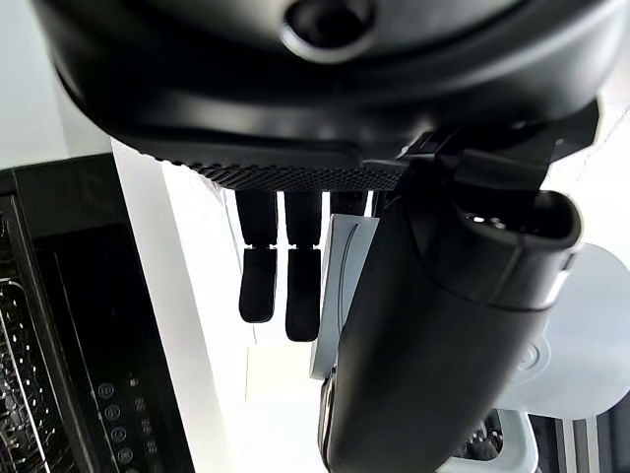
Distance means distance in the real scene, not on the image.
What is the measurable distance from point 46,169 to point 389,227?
1.267ft

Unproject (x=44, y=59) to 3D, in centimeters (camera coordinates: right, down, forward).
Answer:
(-28.9, -19.2, 29.5)

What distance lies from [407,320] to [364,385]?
2.5 cm

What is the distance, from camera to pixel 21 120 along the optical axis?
0.960 ft

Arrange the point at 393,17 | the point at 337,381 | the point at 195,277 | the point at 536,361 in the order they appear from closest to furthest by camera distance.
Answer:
the point at 393,17 → the point at 337,381 → the point at 536,361 → the point at 195,277

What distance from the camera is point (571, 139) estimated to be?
0.052 meters

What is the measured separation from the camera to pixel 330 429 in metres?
0.095

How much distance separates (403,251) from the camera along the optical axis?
0.208 ft

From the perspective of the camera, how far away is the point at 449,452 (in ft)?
0.262

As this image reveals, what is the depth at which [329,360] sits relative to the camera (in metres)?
0.119

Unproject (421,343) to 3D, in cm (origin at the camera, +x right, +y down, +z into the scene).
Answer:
(2.1, 2.2, 6.8)

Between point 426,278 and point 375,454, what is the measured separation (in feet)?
0.194

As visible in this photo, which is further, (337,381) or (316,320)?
(316,320)

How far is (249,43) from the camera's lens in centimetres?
4.4

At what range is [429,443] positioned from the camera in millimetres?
80

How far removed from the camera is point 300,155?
6.2cm

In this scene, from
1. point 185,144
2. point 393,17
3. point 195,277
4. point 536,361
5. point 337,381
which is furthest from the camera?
point 195,277

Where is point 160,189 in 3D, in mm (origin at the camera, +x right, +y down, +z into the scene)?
(-163, -57, 289)

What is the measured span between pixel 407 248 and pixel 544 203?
0.028 m

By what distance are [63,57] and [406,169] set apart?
6.7 cm

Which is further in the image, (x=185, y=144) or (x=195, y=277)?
(x=195, y=277)

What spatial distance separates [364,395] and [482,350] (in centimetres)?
3.4

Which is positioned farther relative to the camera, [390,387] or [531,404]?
[531,404]
